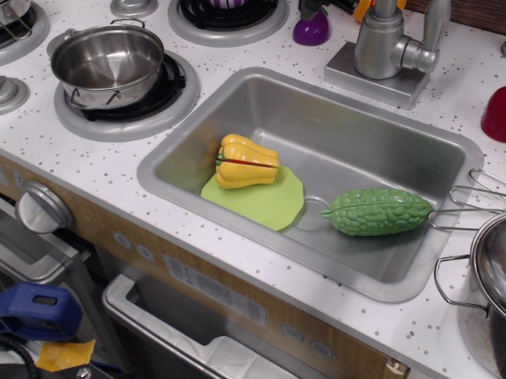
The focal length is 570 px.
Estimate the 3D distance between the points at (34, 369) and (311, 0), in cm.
29.2
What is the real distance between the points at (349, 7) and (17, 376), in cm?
30.8
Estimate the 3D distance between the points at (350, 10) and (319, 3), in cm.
2.4
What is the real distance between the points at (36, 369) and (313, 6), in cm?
29.4
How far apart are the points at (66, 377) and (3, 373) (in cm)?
2.9
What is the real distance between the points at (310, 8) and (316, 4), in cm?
1.4
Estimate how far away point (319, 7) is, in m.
0.424
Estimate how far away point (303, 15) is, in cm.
45.4
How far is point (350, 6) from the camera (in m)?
0.415
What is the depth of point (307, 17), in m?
0.451
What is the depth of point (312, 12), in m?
0.435
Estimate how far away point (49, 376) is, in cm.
25.8
